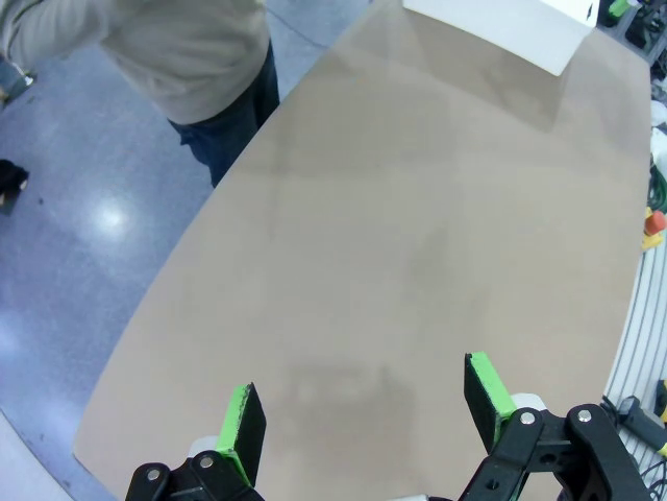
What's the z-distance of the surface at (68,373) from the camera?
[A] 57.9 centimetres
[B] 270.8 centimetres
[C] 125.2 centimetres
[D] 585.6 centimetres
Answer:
C
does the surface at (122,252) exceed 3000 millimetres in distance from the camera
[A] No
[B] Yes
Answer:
A
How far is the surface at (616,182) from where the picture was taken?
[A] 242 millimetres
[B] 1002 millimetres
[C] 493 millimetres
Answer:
C
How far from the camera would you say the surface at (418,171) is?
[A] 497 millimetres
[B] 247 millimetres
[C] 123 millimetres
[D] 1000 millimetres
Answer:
A
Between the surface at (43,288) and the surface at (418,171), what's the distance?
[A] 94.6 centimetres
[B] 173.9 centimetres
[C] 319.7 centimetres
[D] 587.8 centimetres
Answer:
B
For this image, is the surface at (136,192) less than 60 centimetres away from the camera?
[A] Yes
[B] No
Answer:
B
